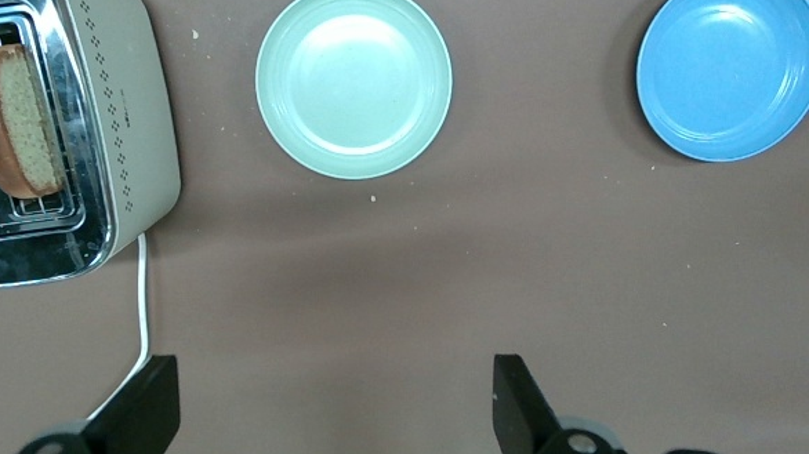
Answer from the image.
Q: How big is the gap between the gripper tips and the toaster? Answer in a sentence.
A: The toaster is located 13.7 in from the end effector's fingertips.
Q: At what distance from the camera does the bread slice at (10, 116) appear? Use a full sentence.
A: The distance between the camera and the bread slice at (10, 116) comes out to 13.6 in.
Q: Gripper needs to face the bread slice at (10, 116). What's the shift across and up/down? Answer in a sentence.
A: In the wrist camera view, aligning the jaws with the bread slice at (10, 116) takes a move of 8.9 in left and 3.0 in up.
